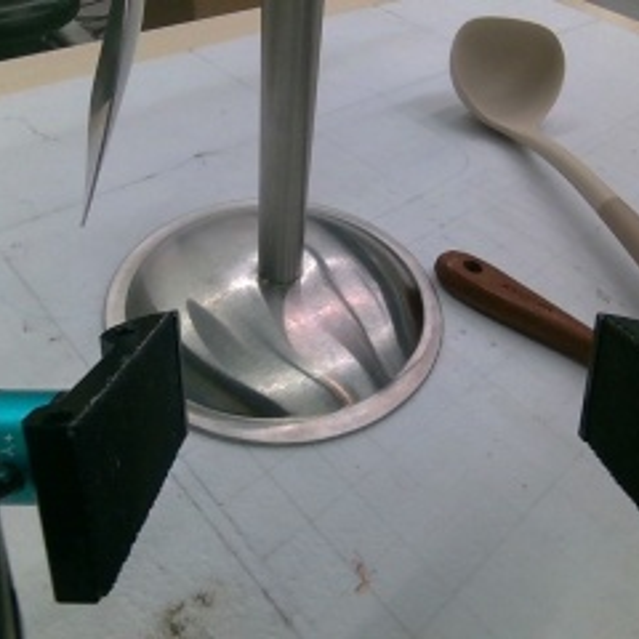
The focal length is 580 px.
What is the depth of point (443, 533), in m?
0.197
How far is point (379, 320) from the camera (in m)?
0.258
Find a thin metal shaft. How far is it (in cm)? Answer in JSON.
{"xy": [283, 27], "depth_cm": 17.1}
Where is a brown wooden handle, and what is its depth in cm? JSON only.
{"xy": [469, 278], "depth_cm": 26.7}
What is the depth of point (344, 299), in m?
0.264
